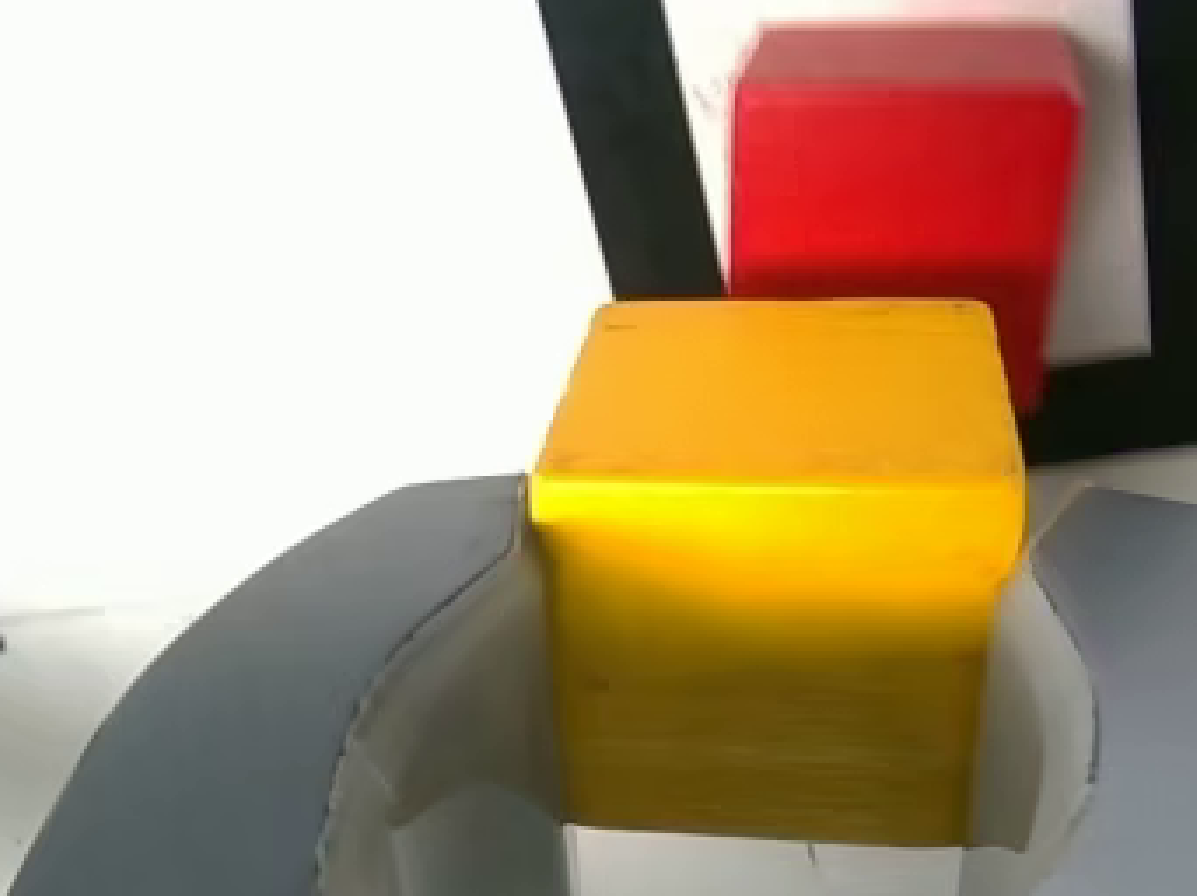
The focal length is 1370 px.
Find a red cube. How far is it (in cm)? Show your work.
Pixel: (897, 152)
Opposite edges: (731, 170), (1066, 223)
Apparent size = sqrt((1066 - 731)^2 + (223 - 170)^2) = 339 px
Real size ≈ 4.0 cm
Distance = focal length * real size / apparent size = 1370 * 4.0 / 339 = 16.2 cm
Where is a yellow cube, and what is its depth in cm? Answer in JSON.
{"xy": [782, 484], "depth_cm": 10.6}
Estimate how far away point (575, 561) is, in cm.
11.3
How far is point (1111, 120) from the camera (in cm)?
19.0
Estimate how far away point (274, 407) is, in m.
0.247
